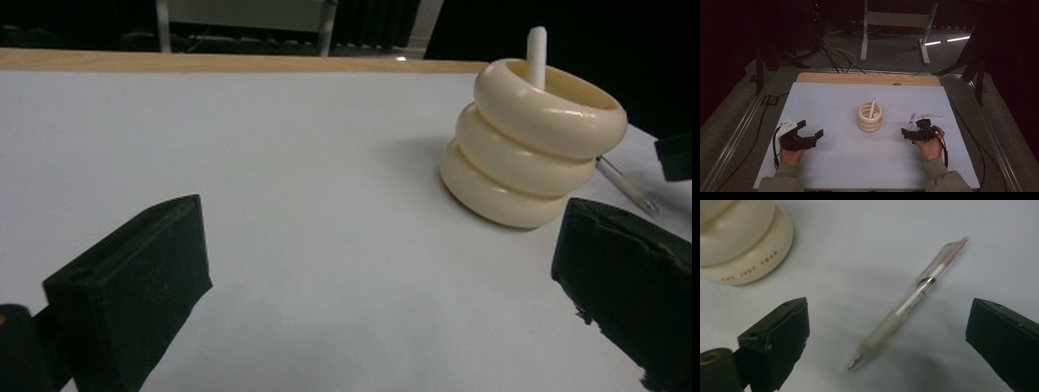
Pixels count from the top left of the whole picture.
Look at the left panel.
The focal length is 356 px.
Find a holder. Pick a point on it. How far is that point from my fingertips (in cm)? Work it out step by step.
Where the fingertips would meet: at (376, 220), depth ≈ 11.4 cm
Holder: at (529, 154), depth ≈ 23.1 cm
Forward = object depth - fingertip depth = 23.1 - 11.4 = 11.7 cm
Right of the fingertips ≈ 11.1 cm
Down from the fingertips ≈ -3.5 cm
Distance = √(forward² + right² + down²) = √(11.7² + 11.1² + (-3.5)²) = 16.5 cm
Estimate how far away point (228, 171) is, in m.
0.25
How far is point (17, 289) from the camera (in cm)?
15.6
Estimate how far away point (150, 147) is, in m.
0.25
